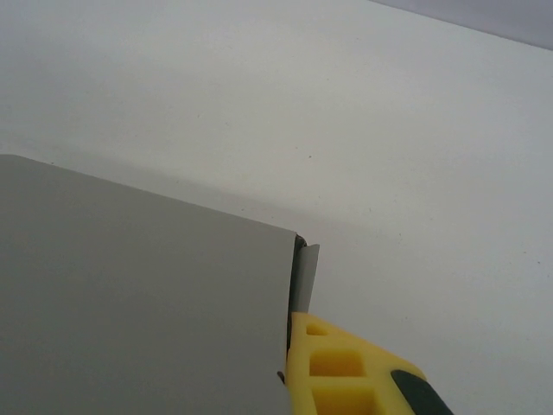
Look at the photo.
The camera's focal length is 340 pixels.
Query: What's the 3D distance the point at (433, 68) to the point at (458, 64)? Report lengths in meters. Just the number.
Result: 0.027
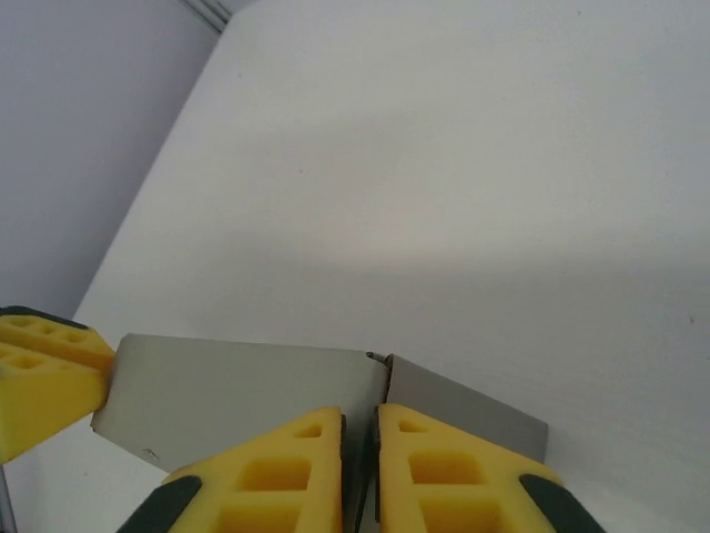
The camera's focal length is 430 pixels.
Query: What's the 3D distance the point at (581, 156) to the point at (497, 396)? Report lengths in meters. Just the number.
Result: 0.117
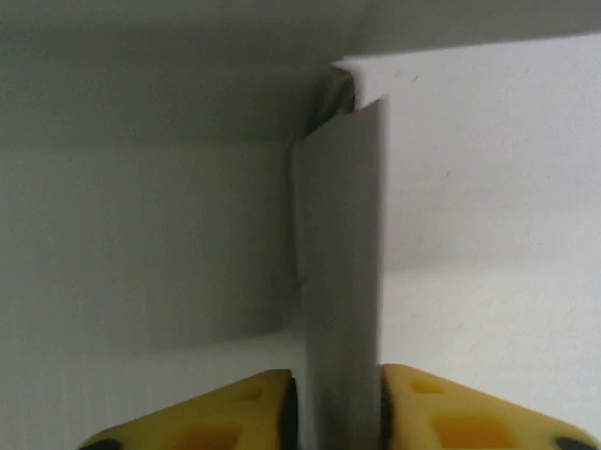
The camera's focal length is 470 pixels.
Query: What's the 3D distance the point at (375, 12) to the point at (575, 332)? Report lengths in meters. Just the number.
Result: 0.101
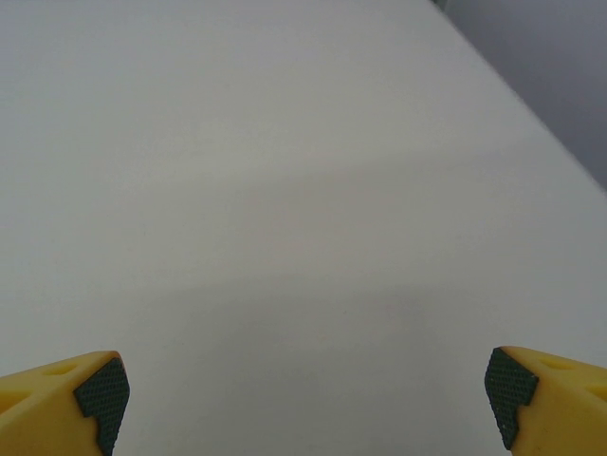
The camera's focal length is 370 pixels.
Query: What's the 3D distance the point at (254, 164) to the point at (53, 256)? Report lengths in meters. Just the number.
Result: 0.119
